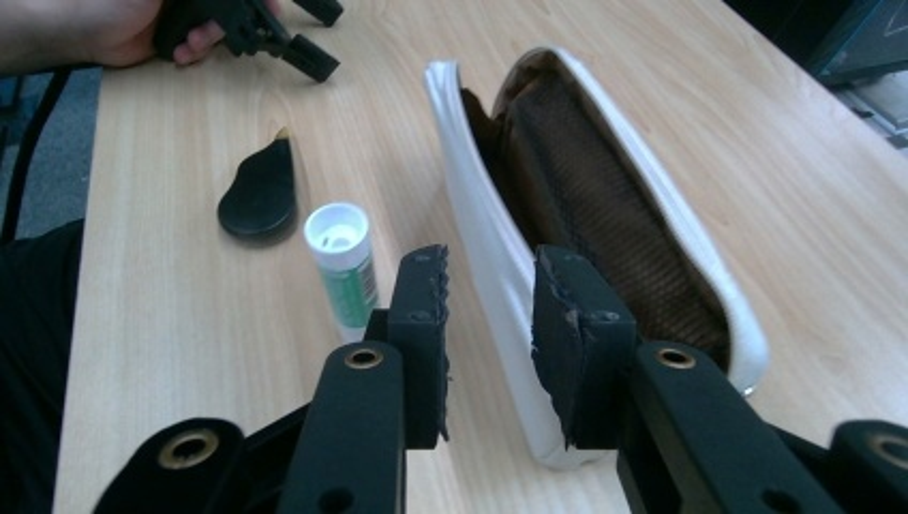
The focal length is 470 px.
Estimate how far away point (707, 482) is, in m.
0.050
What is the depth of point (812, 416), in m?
0.250
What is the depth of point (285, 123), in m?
0.356
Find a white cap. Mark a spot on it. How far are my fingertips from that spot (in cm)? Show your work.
Where the fingertips would meet: at (489, 292), depth ~ 11.2 cm
White cap: at (337, 230), depth ~ 19.0 cm
Ahead = object depth - fingertip depth = 19.0 - 11.2 = 7.8 cm
Right of the fingertips ~ -5.6 cm
Down from the fingertips ~ -2.0 cm
Total distance = sqrt(ahead**2 + right**2 + down**2) = sqrt(7.8**2 + (-5.6)**2 + (-2.0)**2) = 9.8 cm
